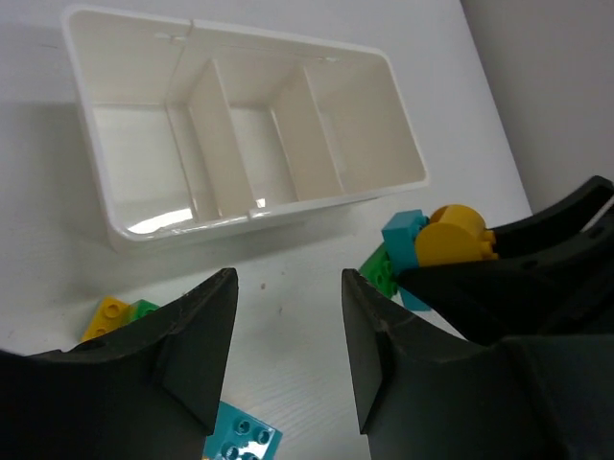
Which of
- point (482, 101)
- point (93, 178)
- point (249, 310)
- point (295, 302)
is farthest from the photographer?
point (482, 101)

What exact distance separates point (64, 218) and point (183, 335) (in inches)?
9.04

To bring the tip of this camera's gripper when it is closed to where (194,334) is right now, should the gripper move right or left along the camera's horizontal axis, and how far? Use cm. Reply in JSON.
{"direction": "left", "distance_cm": 2.2}

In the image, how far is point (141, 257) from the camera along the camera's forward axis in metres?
0.282

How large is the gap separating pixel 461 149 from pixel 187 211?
0.455m

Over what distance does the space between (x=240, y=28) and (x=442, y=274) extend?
223mm

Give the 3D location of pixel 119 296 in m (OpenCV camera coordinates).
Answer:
(-0.136, 0.044, 0.268)

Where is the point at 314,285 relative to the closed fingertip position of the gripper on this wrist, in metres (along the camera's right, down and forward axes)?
(0.011, 0.032, 0.216)

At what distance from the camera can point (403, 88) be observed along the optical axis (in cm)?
53.6

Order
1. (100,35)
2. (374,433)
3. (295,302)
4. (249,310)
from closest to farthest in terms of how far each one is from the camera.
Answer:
1. (374,433)
2. (100,35)
3. (249,310)
4. (295,302)

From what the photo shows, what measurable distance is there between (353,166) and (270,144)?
0.100m

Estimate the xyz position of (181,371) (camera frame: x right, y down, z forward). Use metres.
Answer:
(-0.028, 0.030, 0.082)

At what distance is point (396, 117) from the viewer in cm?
36.5

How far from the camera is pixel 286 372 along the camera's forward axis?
32.5 centimetres

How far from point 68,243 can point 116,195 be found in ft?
0.156

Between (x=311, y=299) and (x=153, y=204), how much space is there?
6.49 inches

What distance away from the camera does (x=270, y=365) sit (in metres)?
0.319

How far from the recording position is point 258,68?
0.316 m

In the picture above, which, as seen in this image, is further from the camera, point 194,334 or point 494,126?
point 494,126

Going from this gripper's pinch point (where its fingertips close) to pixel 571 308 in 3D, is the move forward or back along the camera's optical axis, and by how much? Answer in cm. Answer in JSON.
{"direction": "forward", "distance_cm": 3.3}

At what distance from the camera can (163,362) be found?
7.2 cm

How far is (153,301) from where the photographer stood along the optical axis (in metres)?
0.280

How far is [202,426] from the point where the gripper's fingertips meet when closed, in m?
0.065

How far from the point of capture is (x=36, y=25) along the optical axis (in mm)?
281

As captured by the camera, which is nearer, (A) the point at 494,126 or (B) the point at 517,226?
(B) the point at 517,226

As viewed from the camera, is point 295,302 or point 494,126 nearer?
point 295,302

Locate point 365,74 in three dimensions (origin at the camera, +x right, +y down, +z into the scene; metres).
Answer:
(0.056, -0.162, 0.374)
